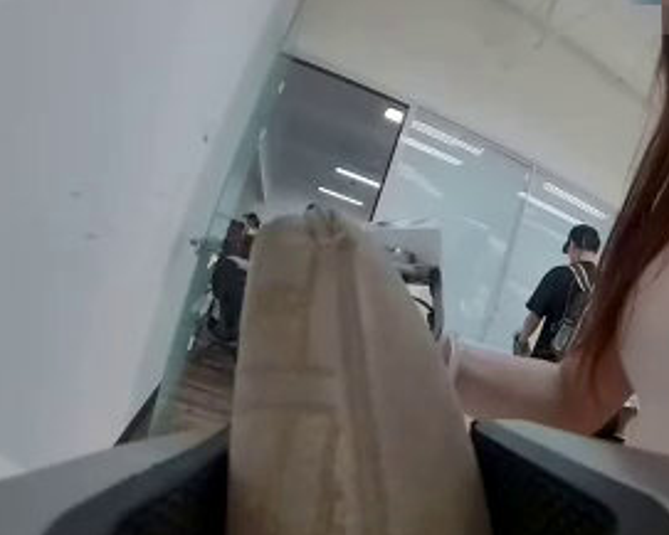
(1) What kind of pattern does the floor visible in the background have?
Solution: The floor has a brown, wood-like plank pattern.
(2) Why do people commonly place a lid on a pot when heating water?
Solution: A lid traps heat, so the water boils sooner.
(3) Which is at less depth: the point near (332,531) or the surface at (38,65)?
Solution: the point near (332,531)
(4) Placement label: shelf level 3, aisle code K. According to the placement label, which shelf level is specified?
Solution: Shelf level 3.
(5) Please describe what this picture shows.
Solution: A gripper's view of a beige fabric item held up close in an office-like room with glass partitions, with a long-haired person at the right edge and a person in a black cap farther back.
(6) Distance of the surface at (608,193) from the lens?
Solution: 2.78 meters
